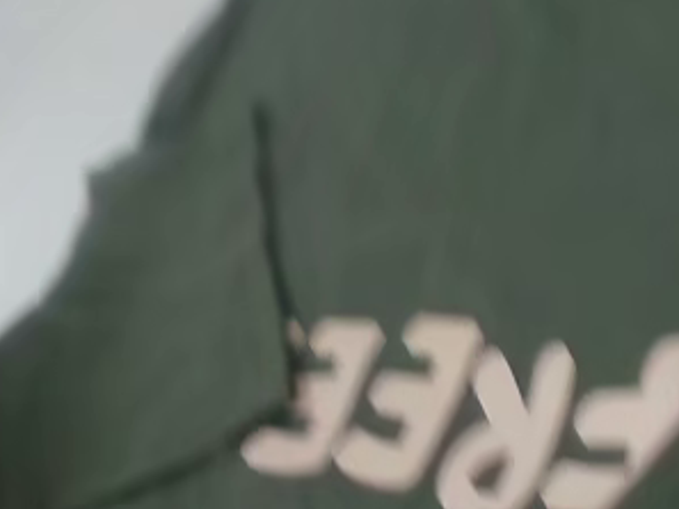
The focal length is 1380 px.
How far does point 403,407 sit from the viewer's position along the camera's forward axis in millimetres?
397

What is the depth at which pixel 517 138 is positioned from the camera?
0.44m

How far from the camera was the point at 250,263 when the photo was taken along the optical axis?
50.0 centimetres

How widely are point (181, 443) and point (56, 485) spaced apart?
6.1 cm

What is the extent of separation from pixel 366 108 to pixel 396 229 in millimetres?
77

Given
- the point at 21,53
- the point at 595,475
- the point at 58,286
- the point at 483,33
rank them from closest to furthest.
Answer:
the point at 595,475 < the point at 483,33 < the point at 58,286 < the point at 21,53

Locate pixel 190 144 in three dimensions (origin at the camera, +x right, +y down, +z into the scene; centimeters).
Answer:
(-6.3, -4.7, 59.4)

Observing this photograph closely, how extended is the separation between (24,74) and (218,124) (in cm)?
24.6

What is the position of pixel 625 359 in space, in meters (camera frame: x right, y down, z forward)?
(0.073, 0.027, 0.352)

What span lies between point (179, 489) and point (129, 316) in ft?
0.35

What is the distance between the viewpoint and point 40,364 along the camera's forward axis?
0.55 m

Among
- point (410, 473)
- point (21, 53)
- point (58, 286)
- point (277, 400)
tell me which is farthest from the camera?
point (21, 53)

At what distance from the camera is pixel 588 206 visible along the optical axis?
39.9 cm

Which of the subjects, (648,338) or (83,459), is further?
(83,459)

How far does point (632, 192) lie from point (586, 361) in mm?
57

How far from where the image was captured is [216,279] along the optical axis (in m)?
0.51

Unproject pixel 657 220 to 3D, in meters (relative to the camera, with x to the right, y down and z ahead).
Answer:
(0.086, -0.009, 0.377)

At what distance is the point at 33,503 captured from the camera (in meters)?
0.49

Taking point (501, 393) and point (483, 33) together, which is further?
point (483, 33)

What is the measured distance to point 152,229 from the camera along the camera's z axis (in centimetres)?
56.5

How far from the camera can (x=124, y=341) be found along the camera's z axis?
1.714 ft

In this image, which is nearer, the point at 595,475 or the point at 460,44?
the point at 595,475

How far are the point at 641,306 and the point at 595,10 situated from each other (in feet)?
0.45
